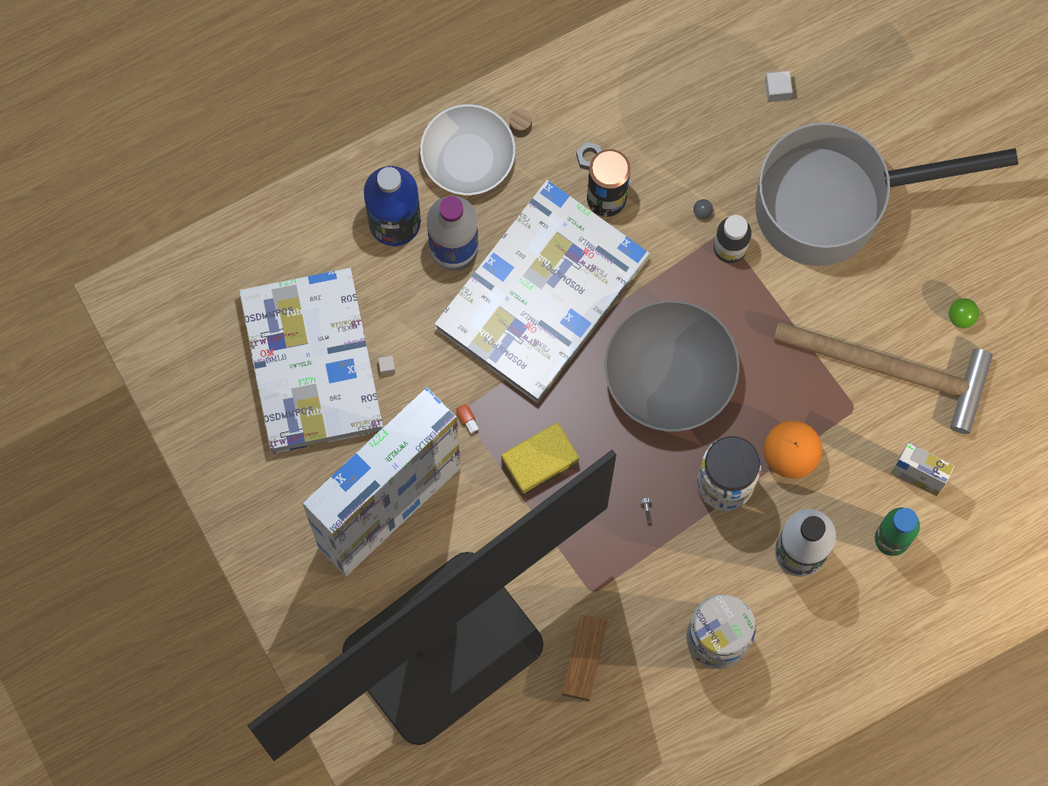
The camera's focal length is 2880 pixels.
Checking: how far is the bowl seen at (467, 149) from my camera right now (metres)?
=> 3.85
Camera-to-plug seen at (467, 417) range (metres)?
=> 3.76
I'm wondering how far the plug seen at (467, 417) is from the bowl seen at (467, 149). Answer in metres.
=> 0.37
Is the gap between the camera and the box seen at (922, 469) smaller than 3 m? Return a boolean.
=> False
What's the camera depth reading for the spot at (530, 129) (metres)?
=> 3.85
